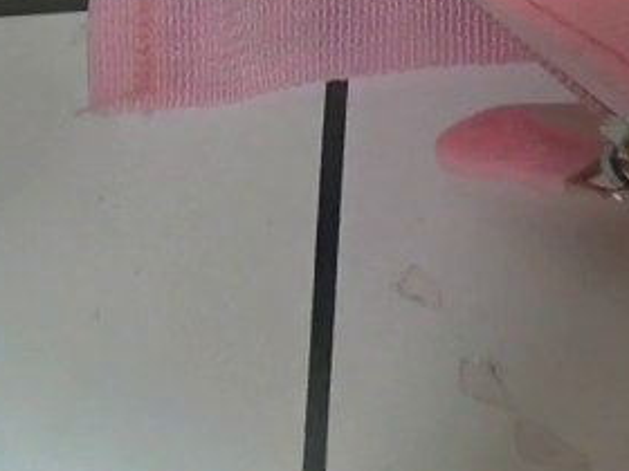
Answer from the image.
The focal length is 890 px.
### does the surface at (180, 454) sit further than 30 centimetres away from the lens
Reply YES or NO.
NO.

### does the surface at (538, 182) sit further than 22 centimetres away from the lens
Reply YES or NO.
NO.

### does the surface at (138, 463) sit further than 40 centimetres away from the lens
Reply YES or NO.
NO.

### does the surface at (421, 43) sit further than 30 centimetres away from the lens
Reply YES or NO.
NO.

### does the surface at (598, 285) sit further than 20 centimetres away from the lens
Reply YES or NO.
NO.

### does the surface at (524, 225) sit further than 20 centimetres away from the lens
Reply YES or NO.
NO.

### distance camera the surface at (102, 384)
That's 16.0 centimetres.

